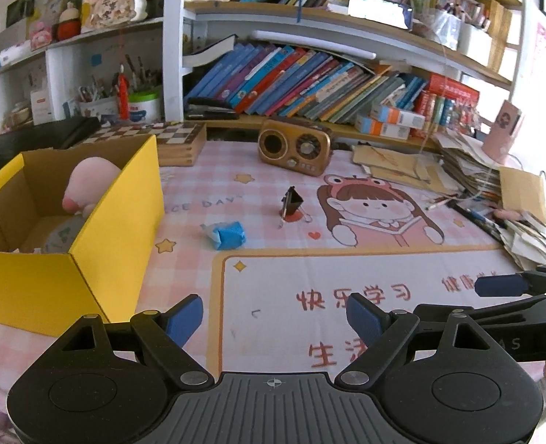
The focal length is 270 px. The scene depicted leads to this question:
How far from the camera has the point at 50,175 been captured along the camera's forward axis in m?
0.30

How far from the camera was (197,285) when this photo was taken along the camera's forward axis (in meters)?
0.28

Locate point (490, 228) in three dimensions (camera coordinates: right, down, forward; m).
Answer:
(0.421, 0.008, 0.409)

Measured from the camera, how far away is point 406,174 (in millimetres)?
544

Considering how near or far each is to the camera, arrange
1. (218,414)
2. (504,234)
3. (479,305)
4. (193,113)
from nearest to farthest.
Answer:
1. (218,414)
2. (479,305)
3. (504,234)
4. (193,113)

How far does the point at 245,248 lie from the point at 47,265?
22.7 centimetres

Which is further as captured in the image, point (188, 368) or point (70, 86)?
point (70, 86)

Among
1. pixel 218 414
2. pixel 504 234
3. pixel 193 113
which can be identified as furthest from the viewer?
pixel 193 113

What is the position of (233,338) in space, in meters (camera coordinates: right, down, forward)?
(-0.036, 0.105, 0.230)

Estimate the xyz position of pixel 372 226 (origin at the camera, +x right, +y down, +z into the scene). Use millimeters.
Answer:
(148, 6, 389)

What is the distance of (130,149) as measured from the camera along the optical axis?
302 millimetres

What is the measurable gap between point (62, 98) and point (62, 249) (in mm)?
644

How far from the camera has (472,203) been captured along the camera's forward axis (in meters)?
0.48

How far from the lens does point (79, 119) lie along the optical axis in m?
0.55

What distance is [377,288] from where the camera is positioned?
291 mm

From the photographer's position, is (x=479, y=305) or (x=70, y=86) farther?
(x=70, y=86)

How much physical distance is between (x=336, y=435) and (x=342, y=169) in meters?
0.54

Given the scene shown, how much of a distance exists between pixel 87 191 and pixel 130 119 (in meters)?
0.47

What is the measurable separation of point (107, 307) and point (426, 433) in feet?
0.70

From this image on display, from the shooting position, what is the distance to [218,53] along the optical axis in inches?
20.99

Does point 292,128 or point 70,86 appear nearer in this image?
point 292,128

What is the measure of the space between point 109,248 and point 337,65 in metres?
0.65

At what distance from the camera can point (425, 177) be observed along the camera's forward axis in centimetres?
55.1
